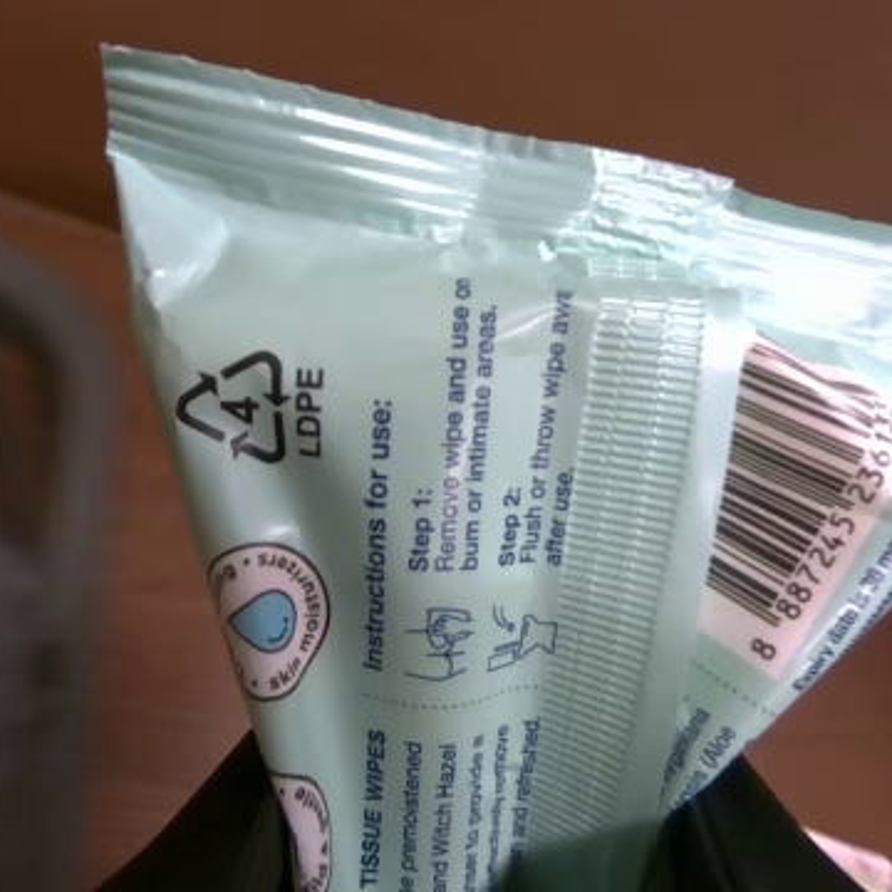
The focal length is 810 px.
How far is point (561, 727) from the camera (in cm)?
7.3
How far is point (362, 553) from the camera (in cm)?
6.7
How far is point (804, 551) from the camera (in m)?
0.072
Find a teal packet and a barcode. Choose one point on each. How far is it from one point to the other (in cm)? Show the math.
Teal packet: at (603, 410), depth ≈ 6.8 cm
Barcode: at (813, 457), depth ≈ 7.3 cm
Offset across the image ≈ 2.0 cm
Depth offset = 7.3 - 6.8 = 0.5 cm
Distance = √(offset across the image² + depth offset²) = √(2.0² + 0.5²) = 2.1 cm
